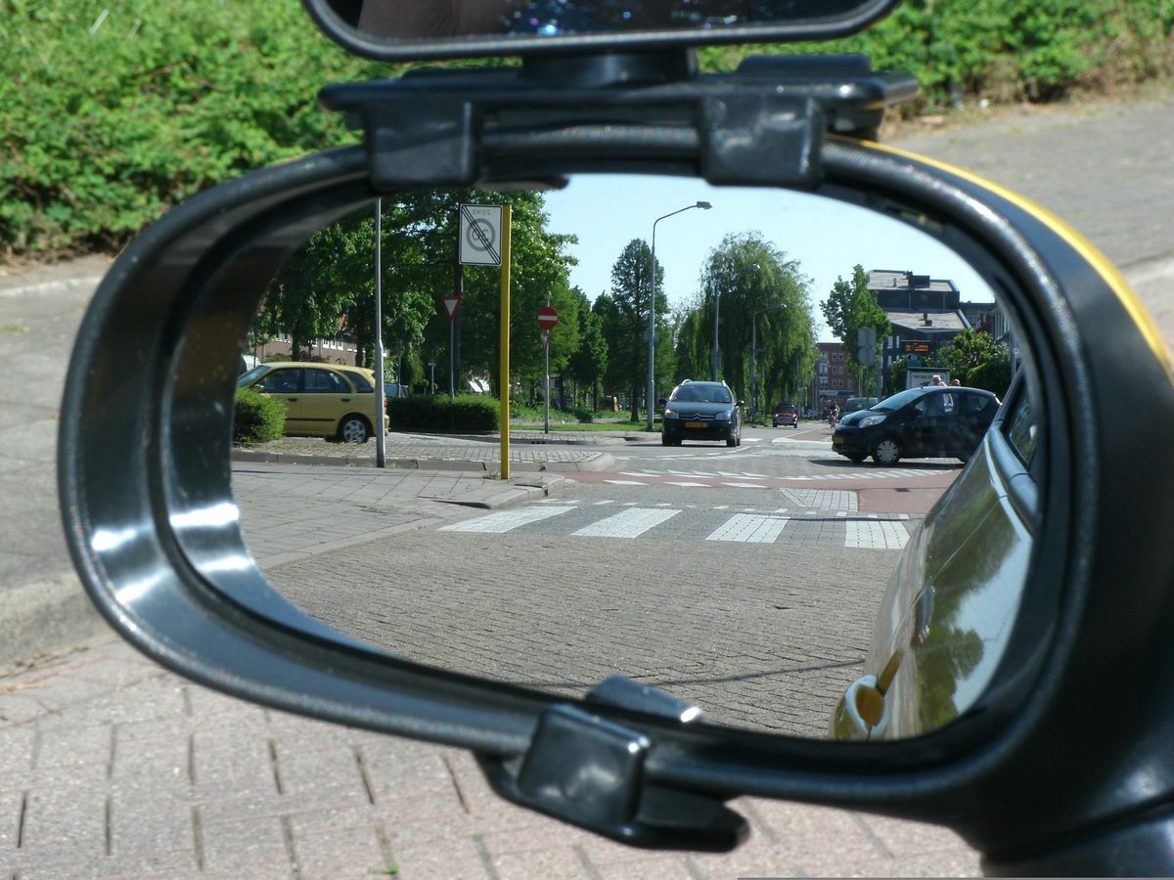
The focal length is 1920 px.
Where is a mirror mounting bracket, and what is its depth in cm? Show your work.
Position in the image: (615, 121)
Opposite edges: (329, 107), (916, 88)
Size in the image = √((916 - 329)² + (107 - 88)²) = 587 px
Physical size ≈ 12.5 cm
Distance from the camera = focal length × physical size / size in the image = 1920 × 12.5 / 587 = 40.9 cm
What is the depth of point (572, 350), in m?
0.438
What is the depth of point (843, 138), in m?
0.407
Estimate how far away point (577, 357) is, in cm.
43.6
